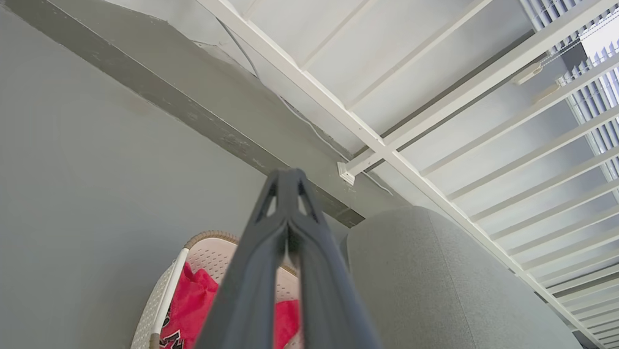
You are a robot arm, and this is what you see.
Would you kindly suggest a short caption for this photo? Gripper view of a room corner
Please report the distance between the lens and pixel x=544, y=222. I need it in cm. 134.1 centimeters.
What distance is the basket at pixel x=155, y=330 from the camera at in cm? 33.5 centimeters.
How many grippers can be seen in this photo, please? Just one
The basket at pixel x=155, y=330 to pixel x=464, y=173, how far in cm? 118.6 centimeters.
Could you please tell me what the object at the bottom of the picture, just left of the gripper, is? It is a light-coloured basket with something red inside.
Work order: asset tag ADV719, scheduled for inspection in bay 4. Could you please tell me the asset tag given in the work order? ADV719
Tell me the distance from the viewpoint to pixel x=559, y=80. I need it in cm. 94.1 centimeters.
